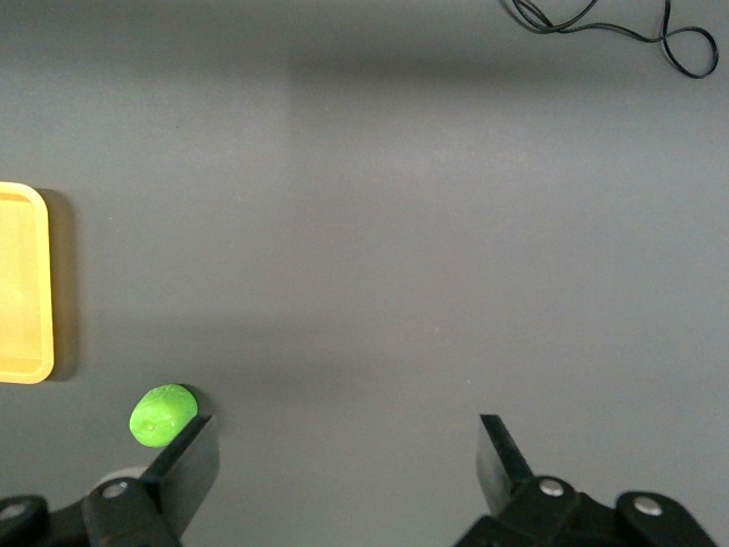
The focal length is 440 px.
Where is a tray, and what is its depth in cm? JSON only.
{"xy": [23, 285], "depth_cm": 59.4}
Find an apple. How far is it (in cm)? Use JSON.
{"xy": [163, 411], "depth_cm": 55.7}
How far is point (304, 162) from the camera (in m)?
0.562
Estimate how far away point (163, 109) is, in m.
0.556
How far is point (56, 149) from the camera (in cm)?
56.7
